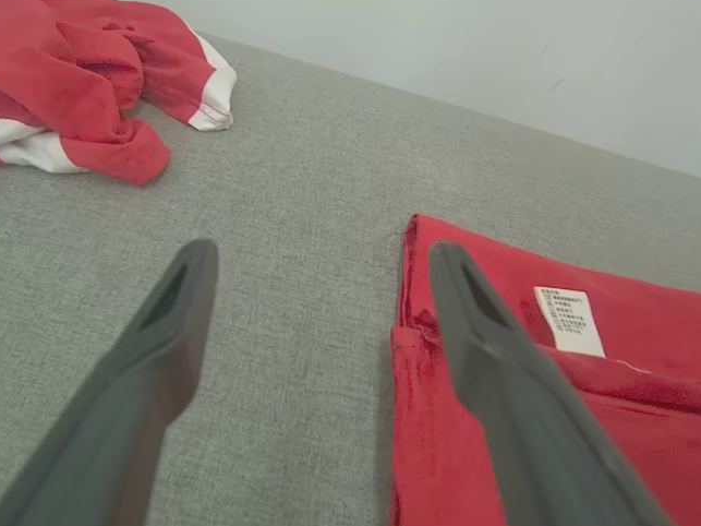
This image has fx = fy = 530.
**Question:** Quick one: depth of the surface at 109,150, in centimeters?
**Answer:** I'd say 22.6 cm.

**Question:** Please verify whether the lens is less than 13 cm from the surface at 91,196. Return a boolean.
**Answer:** false

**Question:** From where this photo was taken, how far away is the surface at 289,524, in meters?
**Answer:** Roughly 0.165 m.

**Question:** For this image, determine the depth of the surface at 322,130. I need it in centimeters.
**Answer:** About 32.8 cm.

